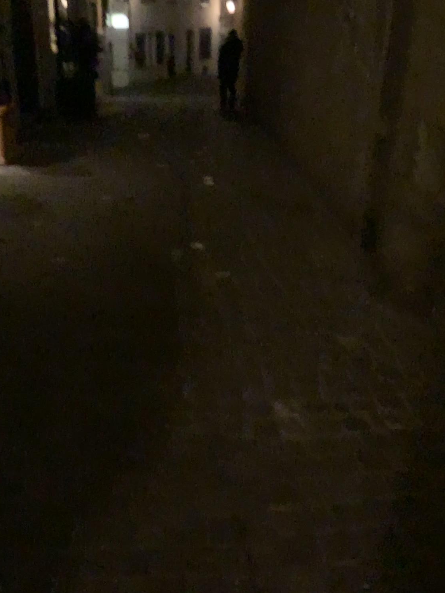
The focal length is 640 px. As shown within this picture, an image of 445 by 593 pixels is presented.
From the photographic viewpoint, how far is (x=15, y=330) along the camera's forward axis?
289cm

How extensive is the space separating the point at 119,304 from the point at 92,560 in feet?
5.51

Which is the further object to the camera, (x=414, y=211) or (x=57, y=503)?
(x=414, y=211)

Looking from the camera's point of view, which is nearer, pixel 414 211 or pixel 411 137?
pixel 414 211

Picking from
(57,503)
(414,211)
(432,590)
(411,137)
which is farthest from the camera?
(411,137)

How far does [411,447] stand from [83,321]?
159 cm

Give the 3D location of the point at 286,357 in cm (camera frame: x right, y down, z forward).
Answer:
(28, 27, 281)

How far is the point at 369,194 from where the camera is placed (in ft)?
13.0

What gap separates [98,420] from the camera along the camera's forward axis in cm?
231

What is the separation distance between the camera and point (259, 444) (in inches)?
88.2

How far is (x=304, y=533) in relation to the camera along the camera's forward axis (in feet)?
6.09

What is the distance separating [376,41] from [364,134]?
0.56m

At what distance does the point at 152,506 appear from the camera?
192 centimetres

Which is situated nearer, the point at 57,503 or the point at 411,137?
the point at 57,503

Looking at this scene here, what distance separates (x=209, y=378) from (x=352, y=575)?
1063 millimetres

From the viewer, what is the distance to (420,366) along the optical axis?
2.74 metres

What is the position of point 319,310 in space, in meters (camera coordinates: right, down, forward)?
(0.49, 0.07, 3.26)

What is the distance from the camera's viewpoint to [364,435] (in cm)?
230

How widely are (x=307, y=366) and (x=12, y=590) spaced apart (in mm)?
1498

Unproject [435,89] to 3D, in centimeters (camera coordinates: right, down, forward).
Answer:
(107, -104, 317)

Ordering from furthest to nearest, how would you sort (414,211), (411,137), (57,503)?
(411,137), (414,211), (57,503)

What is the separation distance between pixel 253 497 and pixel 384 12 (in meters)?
3.08

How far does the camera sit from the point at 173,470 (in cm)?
208
